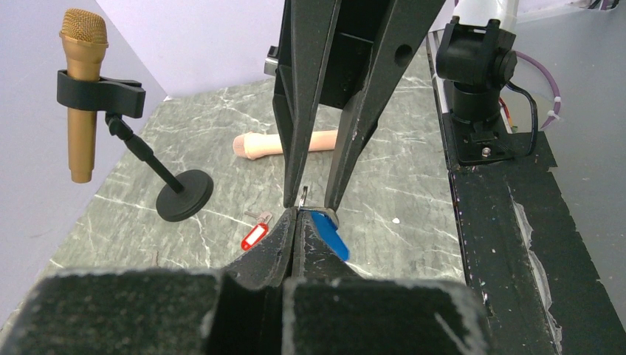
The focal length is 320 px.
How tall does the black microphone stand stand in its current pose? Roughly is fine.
~0.25 m

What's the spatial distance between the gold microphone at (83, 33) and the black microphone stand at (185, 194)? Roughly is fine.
~0.28 m

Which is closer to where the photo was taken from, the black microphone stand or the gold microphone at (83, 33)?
the gold microphone

